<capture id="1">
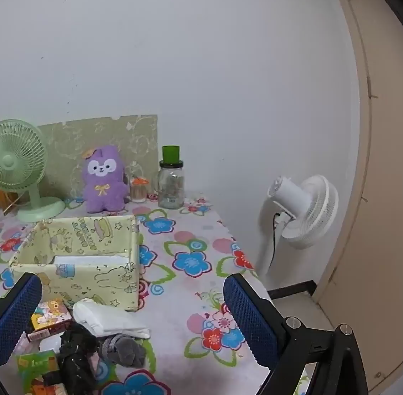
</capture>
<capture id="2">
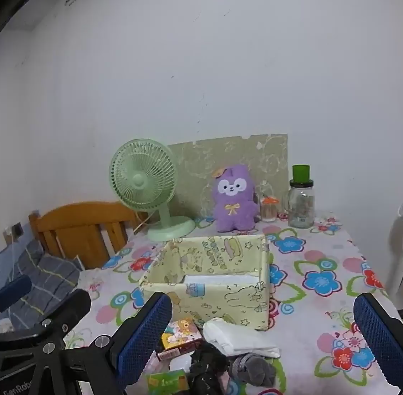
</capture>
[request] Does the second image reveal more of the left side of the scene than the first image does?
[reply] Yes
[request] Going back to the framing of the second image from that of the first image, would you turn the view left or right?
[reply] Left
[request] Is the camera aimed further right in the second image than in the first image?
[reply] No
